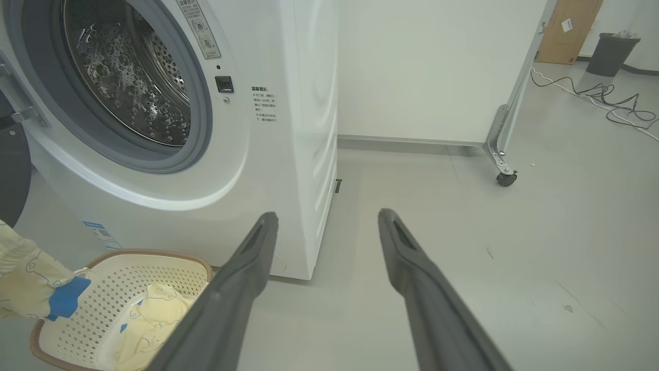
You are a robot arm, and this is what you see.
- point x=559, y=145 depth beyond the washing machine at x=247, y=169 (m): 0.695
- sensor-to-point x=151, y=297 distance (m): 0.541
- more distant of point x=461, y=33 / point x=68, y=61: point x=461, y=33
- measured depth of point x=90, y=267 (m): 0.505
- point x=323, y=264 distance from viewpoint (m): 0.667
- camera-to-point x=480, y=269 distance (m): 0.644
